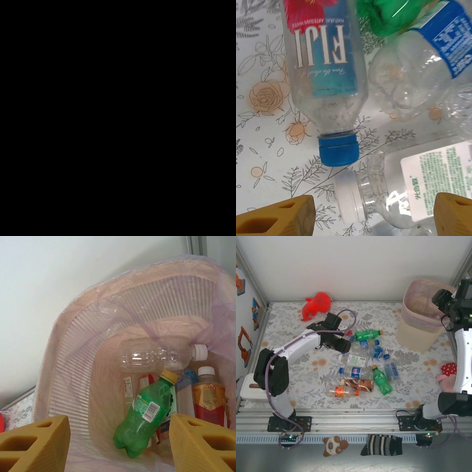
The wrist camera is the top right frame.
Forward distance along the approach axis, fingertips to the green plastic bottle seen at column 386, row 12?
Roughly 10.8 cm
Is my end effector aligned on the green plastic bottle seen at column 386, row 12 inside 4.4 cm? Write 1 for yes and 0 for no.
0
